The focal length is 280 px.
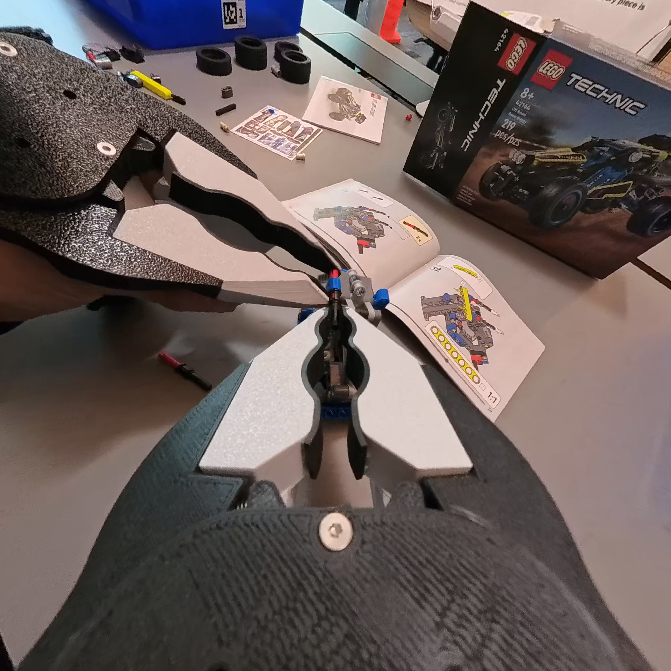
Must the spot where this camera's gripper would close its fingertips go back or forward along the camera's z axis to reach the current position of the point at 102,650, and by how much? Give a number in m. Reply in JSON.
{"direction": "back", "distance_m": 0.115}

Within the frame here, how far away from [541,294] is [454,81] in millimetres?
220

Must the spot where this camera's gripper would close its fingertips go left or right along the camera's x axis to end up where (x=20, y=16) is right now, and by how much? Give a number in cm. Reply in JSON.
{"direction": "left", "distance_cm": 38.6}

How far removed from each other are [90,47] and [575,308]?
2.048 ft

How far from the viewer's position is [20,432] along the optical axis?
0.15 meters

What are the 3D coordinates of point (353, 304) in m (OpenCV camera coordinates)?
(0.011, -0.019, 0.167)

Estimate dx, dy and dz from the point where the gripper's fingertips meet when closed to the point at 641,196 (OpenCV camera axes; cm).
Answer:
(27.1, -10.8, 9.7)

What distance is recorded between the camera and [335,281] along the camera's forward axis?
0.533 ft

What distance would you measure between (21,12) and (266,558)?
65.5cm

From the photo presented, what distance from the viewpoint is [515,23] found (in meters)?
0.22

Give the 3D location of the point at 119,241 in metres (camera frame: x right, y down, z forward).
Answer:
(-0.080, -0.035, 0.104)

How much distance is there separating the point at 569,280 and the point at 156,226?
381 millimetres

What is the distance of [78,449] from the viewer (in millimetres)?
152

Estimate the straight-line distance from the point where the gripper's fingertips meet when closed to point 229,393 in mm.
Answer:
83

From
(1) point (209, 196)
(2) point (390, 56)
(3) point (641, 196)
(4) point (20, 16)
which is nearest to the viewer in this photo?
(1) point (209, 196)

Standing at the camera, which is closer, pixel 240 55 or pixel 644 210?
pixel 644 210

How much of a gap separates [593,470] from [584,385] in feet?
0.23

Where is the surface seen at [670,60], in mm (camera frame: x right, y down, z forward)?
(303, -249, 255)

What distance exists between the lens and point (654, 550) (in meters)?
0.19

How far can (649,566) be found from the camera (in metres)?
0.18

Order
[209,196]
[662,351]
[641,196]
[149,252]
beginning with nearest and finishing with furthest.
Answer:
[149,252]
[209,196]
[641,196]
[662,351]

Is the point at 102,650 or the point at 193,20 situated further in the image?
the point at 193,20

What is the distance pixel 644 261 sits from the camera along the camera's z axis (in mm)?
356

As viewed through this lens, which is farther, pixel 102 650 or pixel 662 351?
pixel 662 351

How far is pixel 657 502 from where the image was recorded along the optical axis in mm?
203

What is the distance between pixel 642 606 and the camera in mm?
168
